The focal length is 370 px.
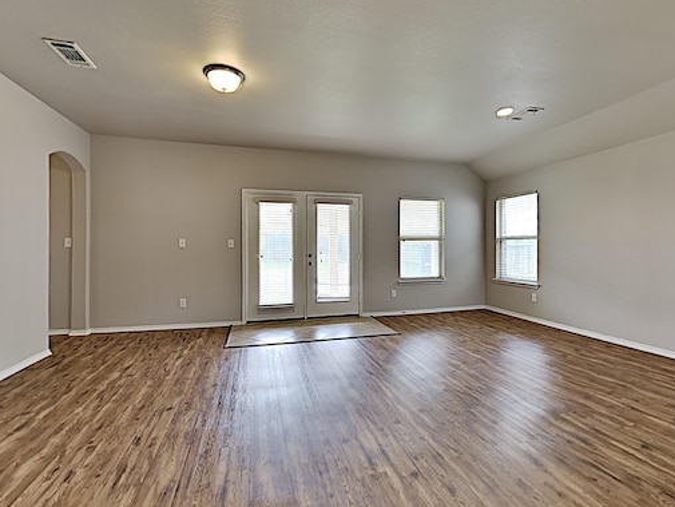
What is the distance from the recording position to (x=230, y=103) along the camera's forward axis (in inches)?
154

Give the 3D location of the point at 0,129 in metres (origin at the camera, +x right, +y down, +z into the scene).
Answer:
(-3.02, -1.11, 3.30)

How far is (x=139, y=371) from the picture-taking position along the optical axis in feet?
11.8

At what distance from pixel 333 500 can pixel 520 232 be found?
565cm

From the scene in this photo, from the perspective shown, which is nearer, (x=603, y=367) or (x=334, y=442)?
(x=334, y=442)

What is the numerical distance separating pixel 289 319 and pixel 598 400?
4147mm

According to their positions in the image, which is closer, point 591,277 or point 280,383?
point 280,383

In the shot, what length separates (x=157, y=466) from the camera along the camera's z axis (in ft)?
6.69

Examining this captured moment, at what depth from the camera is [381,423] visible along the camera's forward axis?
8.28 ft

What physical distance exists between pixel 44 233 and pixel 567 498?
195 inches

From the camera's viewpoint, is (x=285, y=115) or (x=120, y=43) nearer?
(x=120, y=43)

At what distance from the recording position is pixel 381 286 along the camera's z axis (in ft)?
20.9

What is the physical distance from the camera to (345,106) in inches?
157

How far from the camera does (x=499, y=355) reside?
4071mm

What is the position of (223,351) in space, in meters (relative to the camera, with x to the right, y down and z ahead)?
(-1.33, 1.15, 4.30)

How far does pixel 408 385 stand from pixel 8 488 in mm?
2637

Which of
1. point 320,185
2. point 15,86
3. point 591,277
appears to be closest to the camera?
point 15,86

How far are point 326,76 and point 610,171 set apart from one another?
3.88 m

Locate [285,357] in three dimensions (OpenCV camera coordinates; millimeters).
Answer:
(-573, 1151, 4035)

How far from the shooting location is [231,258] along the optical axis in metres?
5.63

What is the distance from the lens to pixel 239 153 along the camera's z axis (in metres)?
5.66

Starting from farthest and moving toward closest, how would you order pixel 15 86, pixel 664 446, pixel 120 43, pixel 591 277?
pixel 591 277
pixel 15 86
pixel 120 43
pixel 664 446

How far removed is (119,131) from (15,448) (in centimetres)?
403
